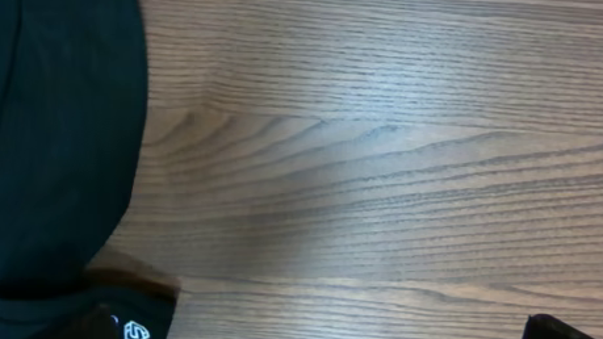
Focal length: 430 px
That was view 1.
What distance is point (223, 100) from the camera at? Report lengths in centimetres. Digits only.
30.9
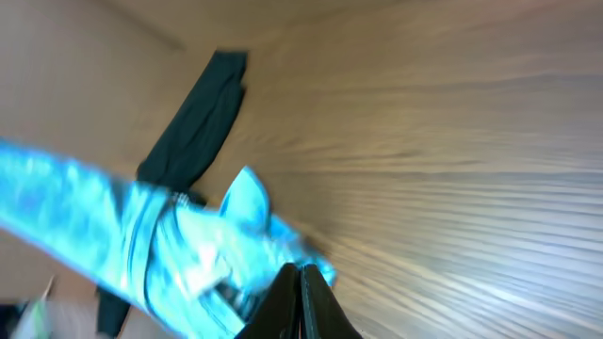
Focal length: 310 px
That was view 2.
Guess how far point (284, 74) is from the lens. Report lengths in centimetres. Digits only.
56.5
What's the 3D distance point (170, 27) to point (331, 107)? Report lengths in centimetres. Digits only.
59.8
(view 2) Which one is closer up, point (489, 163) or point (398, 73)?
point (489, 163)
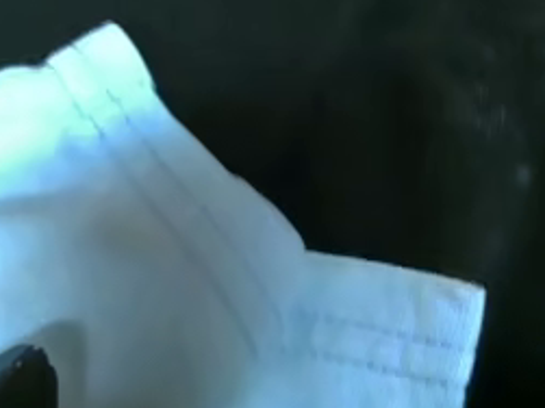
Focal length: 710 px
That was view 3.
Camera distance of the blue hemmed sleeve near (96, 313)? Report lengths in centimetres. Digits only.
12.0
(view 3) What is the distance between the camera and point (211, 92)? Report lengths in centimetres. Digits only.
13.7
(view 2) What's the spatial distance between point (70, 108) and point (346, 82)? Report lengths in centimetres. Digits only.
74.4
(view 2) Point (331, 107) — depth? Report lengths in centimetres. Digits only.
46.5
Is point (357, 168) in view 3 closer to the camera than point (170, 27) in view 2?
yes
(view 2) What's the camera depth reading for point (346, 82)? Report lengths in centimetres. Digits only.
46.6
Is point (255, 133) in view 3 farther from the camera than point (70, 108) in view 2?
no
